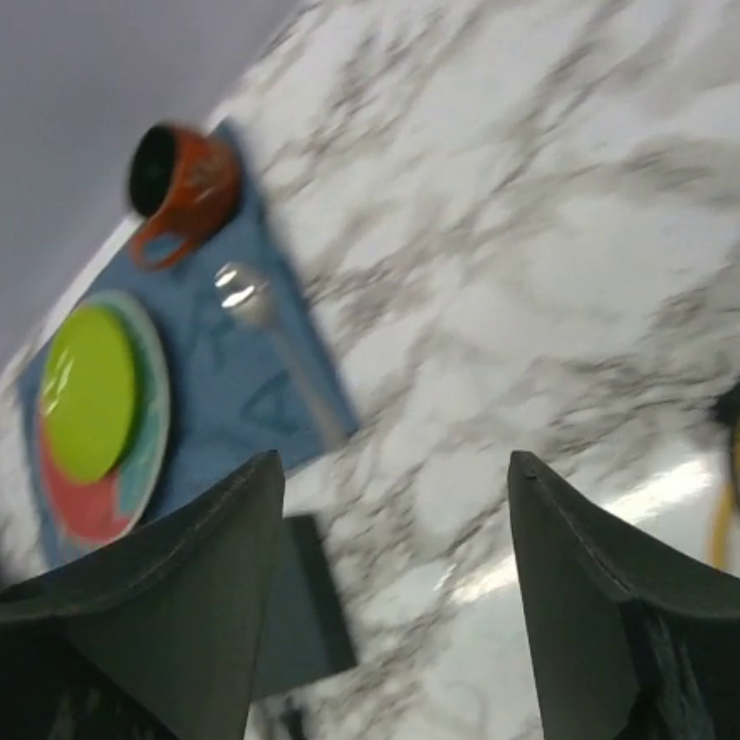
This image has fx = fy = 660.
- What distance is the spoon from the robot's fingertips?
[A] 11.8 centimetres
[B] 35.2 centimetres
[C] 17.0 centimetres
[D] 24.5 centimetres
- B
